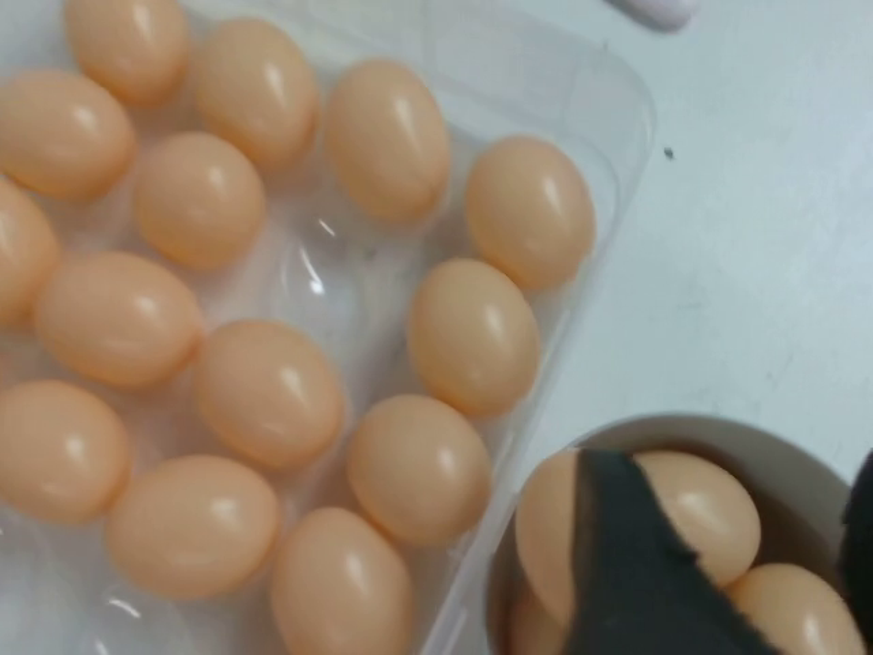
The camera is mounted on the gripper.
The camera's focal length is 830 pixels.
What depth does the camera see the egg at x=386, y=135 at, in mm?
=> 284
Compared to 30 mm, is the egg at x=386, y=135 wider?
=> Yes
